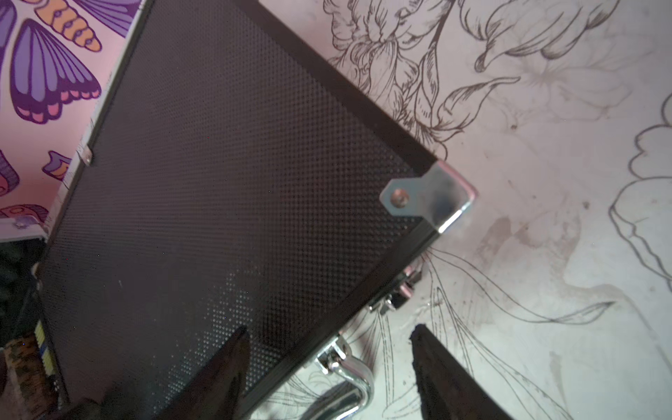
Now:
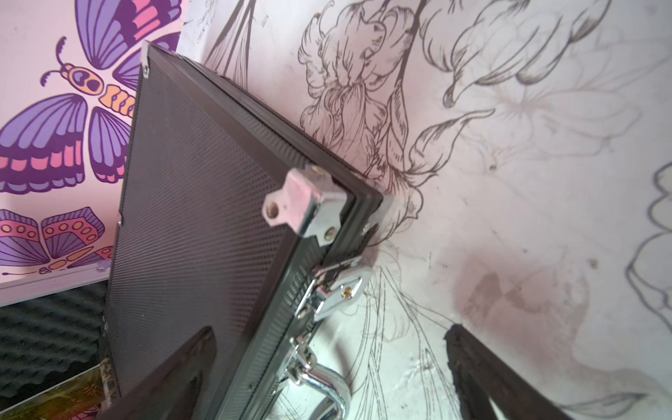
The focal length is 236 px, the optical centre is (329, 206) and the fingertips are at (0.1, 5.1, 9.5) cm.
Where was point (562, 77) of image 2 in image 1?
[577, 56]
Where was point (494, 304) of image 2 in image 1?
[504, 243]
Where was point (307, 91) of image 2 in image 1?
[331, 42]
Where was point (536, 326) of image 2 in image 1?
[537, 258]
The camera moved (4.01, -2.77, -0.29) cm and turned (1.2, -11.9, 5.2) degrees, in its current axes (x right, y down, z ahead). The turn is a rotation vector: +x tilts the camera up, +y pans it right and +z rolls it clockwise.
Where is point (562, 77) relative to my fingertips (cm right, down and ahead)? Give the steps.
Same point in image 1: (577, 56)
Lens distortion: small
Without the rotation = (577, 56) rotated by (-1.2, 11.9, -5.2) degrees = (684, -11)
Parallax in x = 684 − 562 = 122 px
Pixels from centre = 684 − 329 = 355 px
Depth = (focal length × move right − pixels from centre × move ahead) / parallax = (236 × 4.01 − 355 × (-0.29)) / 122 = (946.36 − (-102.95)) / 122 = 1049.31 / 122 = 8.6 cm
Right of the camera ≈ 8.5 cm
Down from the camera ≈ -4.4 cm
From the fingertips = (right, down, depth) − fingertips = (8.5, -4.4, 8.6) − (0.1, 5.1, 9.5) = (8.4, -9.5, -0.9) cm
Is that point where the fingertips would close? no
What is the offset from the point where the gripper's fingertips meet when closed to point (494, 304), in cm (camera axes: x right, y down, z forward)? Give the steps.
Same point in image 1: (504, 243)
Lens distortion: small
Without the rotation = (504, 243) rotated by (-1.2, 11.9, -5.2) degrees = (600, 234)
Parallax in x = 600 − 494 = 106 px
Pixels from centre = 600 − 329 = 271 px
Depth = (focal length × move right − pixels from centre × move ahead) / parallax = (236 × 4.01 − 271 × (-0.29)) / 106 = (946.36 − (-78.59)) / 106 = 1024.95 / 106 = 9.7 cm
Right of the camera ≈ 6.9 cm
Down from the camera ≈ 3.8 cm
From the fingertips = (right, down, depth) − fingertips = (6.9, 3.8, 9.7) − (0.1, 5.1, 9.5) = (6.8, -1.3, 0.2) cm
Is that point where the fingertips would close? no
